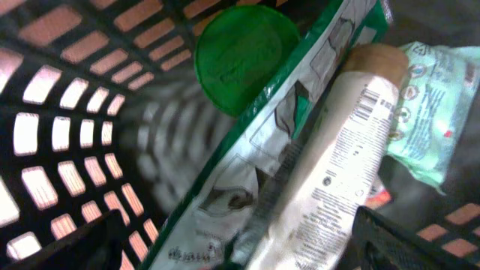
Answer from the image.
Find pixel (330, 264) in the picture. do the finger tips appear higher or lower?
Higher.
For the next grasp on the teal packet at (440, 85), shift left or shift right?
right
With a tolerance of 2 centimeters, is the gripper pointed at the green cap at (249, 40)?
No.
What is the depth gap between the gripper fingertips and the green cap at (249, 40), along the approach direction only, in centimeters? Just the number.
7.8
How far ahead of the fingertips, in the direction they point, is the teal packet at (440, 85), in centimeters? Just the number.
11.8
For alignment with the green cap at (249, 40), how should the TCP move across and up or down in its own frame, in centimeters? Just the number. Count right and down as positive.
(0.6, -6.0)
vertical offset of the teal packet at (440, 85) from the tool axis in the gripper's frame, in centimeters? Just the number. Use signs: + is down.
-2.4
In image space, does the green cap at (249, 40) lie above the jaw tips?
Yes.
